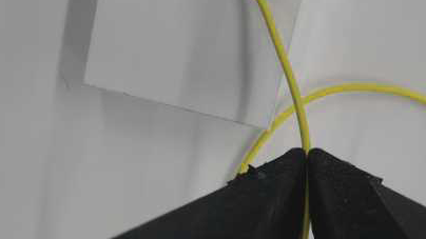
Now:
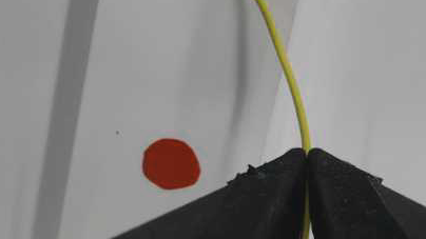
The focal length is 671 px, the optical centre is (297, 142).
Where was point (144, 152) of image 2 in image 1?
out of view
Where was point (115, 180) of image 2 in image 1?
out of view
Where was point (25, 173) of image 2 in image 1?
out of view
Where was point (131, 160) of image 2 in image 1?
out of view
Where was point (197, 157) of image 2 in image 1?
out of view
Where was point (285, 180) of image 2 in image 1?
on the gripper
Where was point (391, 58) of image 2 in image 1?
out of view
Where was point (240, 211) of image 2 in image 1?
on the gripper
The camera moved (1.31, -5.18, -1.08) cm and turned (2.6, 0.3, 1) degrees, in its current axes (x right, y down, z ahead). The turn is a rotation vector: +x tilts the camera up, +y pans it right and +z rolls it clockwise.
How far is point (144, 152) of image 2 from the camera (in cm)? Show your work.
Same point in image 1: out of view, so can't triangulate
Depth by eye ≈ 19.0 cm
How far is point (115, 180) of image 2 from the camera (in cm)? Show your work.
Same point in image 1: out of view, so can't triangulate
Depth by eye ≈ 19.1 cm
